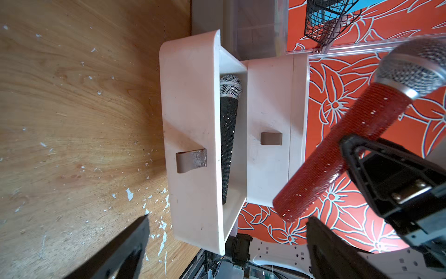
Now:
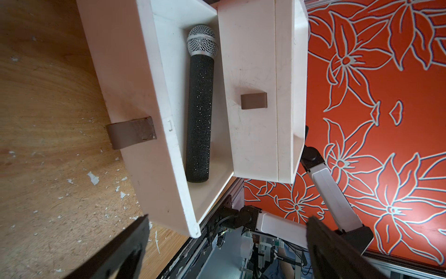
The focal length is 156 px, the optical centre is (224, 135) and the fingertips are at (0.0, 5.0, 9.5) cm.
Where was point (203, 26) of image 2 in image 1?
[233, 76]
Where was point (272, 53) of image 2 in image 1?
[289, 104]
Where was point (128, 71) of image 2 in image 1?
[193, 114]
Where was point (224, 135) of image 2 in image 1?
[241, 165]
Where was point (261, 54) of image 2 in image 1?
[280, 104]
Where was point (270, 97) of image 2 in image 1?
[284, 137]
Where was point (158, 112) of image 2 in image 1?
[214, 146]
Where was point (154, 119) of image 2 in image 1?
[208, 151]
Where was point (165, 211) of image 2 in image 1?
[198, 228]
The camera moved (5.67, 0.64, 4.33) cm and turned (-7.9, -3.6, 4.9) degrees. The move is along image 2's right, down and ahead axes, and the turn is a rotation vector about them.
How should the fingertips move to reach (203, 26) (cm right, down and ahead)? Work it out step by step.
Match in image 1: (233, 76)
Lens distortion: small
Without the rotation = (233, 76) rotated by (7.9, 3.6, -4.9) degrees = (237, 48)
Disparity in x = 237 − 203 = 34 px
Pixels from centre = 237 − 224 = 13 px
Depth = (focal length × move right − pixels from centre × move ahead) ÷ disparity = (156 × 5.67 − 13 × 4.33) ÷ 34 = (884.52 − 56.29) ÷ 34 = 828.23 ÷ 34 = 24.4 cm
Right of the camera ≈ -3.4 cm
Down from the camera ≈ -15.9 cm
Offset = (right, down, depth) − fingertips = (-3.4, -15.9, 24.4) − (0.0, 5.0, 9.5) = (-3.4, -20.9, 14.9) cm
Between the fingers? no
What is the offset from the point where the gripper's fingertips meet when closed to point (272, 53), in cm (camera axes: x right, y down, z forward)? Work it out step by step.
Match in image 1: (289, 104)
Lens distortion: small
Without the rotation = (289, 104) rotated by (7.9, 3.6, -4.9) degrees = (300, 73)
Disparity in x = 300 − 272 = 28 px
Pixels from centre = 300 − 224 = 76 px
Depth = (focal length × move right − pixels from centre × move ahead) ÷ disparity = (156 × 5.67 − 76 × 4.33) ÷ 28 = (884.52 − 329.08) ÷ 28 = 555.44 ÷ 28 = 19.8 cm
Right of the camera ≈ 6.1 cm
Down from the camera ≈ -9.7 cm
Offset = (right, down, depth) − fingertips = (6.1, -9.7, 19.8) − (0.0, 5.0, 9.5) = (6.1, -14.7, 10.3) cm
Between the fingers? no
